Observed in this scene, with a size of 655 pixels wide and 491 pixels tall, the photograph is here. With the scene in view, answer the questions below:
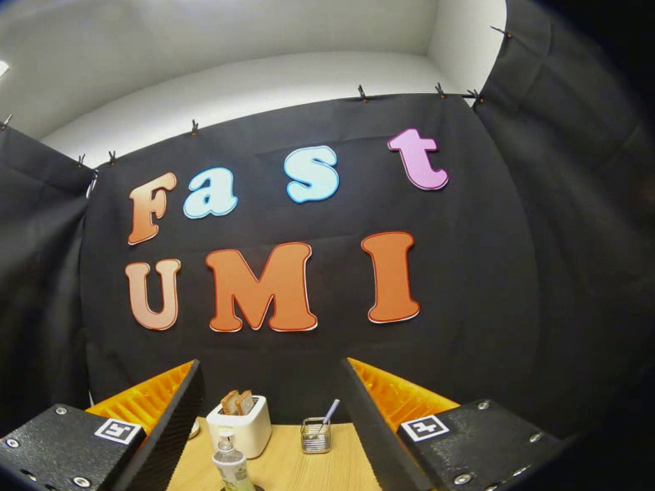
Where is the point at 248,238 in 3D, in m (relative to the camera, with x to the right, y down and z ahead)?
(-0.232, -0.025, 0.792)

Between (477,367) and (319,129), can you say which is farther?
(319,129)

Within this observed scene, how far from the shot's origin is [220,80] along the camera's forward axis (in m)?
1.590

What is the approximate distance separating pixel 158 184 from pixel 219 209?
13.98 inches

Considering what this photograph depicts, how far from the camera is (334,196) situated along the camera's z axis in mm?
815

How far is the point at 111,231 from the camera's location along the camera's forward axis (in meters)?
0.891

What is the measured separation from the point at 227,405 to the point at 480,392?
730 mm

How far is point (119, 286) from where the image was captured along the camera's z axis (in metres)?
0.812

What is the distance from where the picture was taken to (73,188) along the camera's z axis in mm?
923

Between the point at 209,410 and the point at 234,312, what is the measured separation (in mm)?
394

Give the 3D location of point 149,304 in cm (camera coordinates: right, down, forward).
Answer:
(-59.4, 23.4, 77.2)

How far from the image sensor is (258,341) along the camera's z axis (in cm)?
71.1

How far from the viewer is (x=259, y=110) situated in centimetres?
99.5

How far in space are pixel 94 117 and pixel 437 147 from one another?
2819mm

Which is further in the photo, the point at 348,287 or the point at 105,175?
the point at 105,175

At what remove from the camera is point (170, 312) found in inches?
29.73

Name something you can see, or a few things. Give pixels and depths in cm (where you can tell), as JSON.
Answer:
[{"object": "white toaster", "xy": [242, 426], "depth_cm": 45.4}, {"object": "small clear glass cup", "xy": [315, 436]}]
